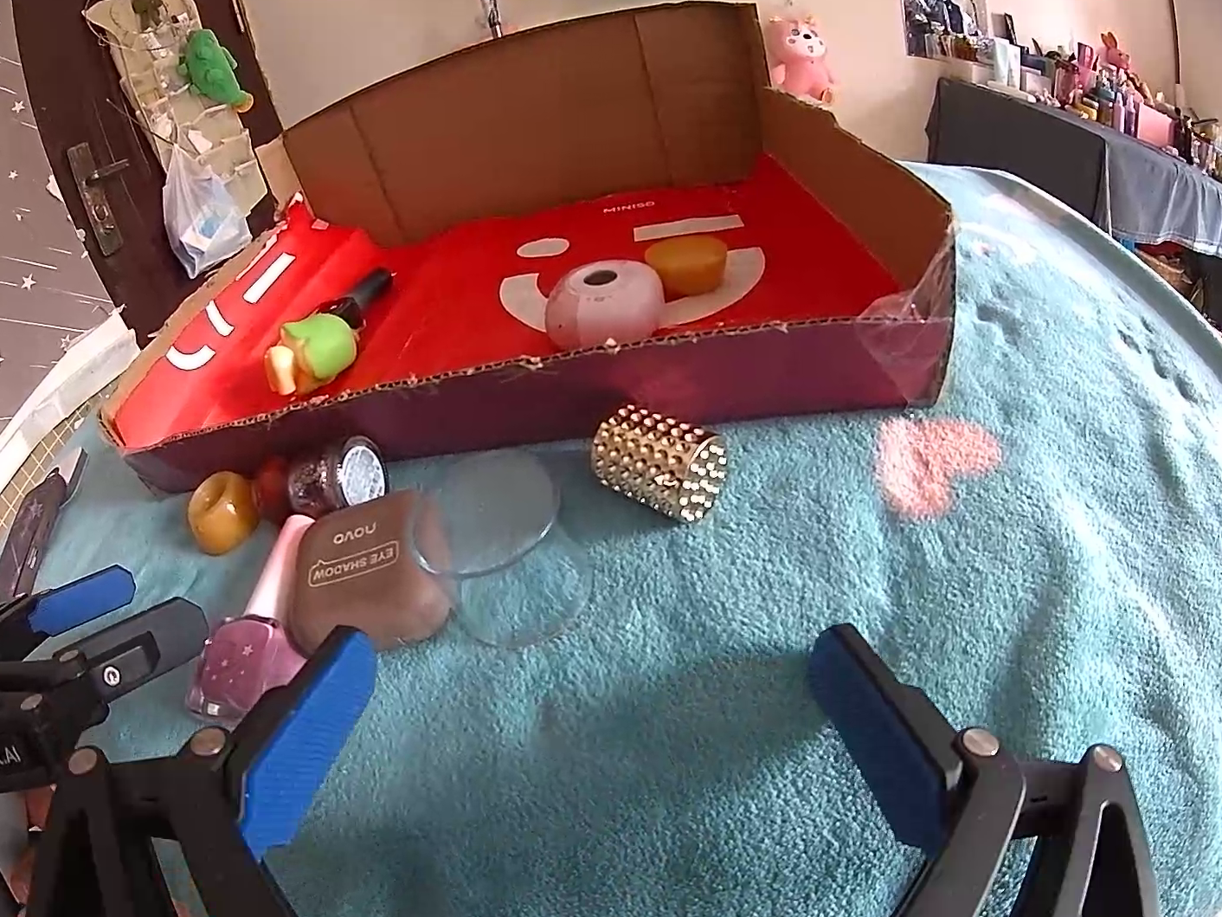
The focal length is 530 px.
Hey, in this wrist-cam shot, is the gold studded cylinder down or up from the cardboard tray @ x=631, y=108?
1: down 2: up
1

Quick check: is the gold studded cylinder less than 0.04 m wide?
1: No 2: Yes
2

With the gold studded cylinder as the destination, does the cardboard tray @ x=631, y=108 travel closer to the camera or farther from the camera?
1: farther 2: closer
2

